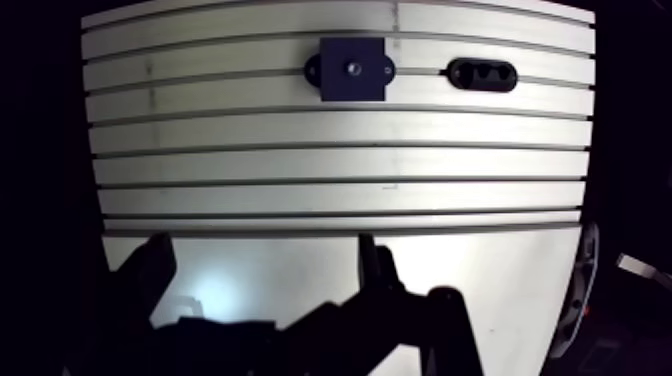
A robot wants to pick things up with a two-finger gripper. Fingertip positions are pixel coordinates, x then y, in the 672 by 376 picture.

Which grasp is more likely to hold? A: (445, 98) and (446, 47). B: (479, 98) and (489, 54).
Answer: B

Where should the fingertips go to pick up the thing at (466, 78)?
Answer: [[482, 98], [484, 53]]

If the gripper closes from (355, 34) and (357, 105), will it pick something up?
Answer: Yes

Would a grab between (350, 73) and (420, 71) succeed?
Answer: No

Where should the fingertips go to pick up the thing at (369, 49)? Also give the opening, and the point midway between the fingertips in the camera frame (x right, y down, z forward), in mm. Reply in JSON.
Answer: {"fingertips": [[314, 70], [389, 70]], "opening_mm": 90, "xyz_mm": [24, -153, 441]}

